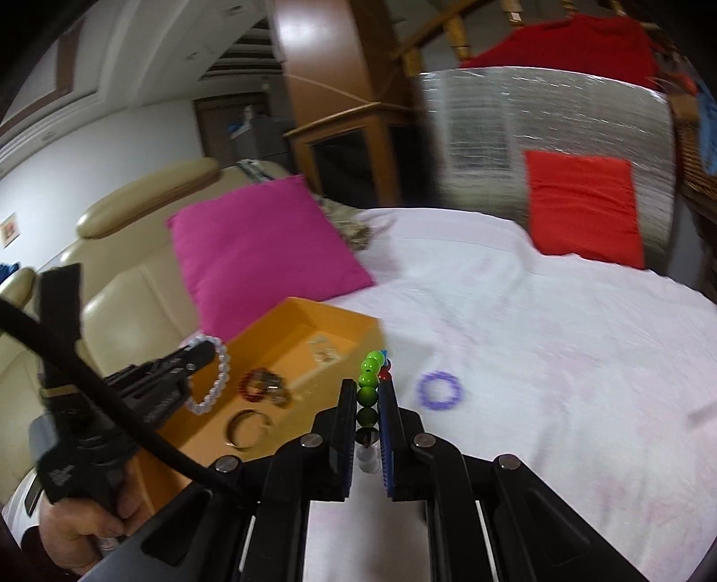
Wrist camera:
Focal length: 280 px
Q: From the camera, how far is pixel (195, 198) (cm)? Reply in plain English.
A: 68.1 cm or so.
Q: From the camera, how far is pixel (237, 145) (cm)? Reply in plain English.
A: 357.0 cm or so.
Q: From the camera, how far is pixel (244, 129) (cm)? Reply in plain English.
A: 332.2 cm or so.
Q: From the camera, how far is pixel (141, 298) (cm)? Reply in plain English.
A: 48.2 cm or so.
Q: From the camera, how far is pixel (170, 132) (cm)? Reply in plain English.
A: 266.4 cm or so.
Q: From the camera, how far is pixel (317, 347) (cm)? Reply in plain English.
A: 36.2 cm or so.
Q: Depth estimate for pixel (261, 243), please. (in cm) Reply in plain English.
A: Around 51.7 cm.
